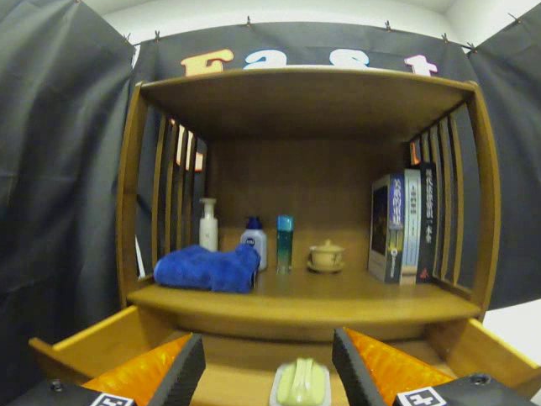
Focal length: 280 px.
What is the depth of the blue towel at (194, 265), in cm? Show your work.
True span: about 17.3 cm
Opposite edges: (156, 264), (256, 269)
Apparent span = sqrt((256 - 156)^2 + (269 - 264)^2) = 100 px
Distance from the camera = focal length * true span / apparent span = 280 * 17.3 / 100 = 48.4 cm
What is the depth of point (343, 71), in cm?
34.2
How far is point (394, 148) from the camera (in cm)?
67.7
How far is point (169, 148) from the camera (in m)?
0.545
